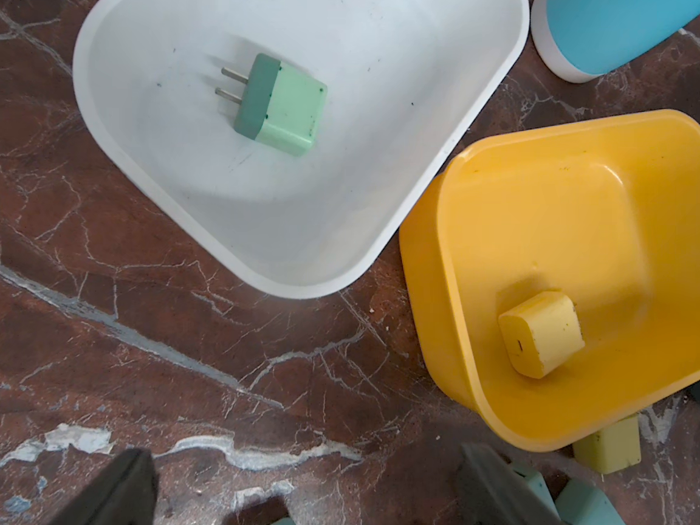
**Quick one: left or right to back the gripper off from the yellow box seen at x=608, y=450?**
left

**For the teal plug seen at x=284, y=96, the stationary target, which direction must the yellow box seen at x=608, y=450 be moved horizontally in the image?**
left

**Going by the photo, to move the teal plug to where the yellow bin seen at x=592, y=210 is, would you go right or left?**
right

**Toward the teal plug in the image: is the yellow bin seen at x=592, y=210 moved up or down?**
up

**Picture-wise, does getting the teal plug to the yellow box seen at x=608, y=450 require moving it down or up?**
down

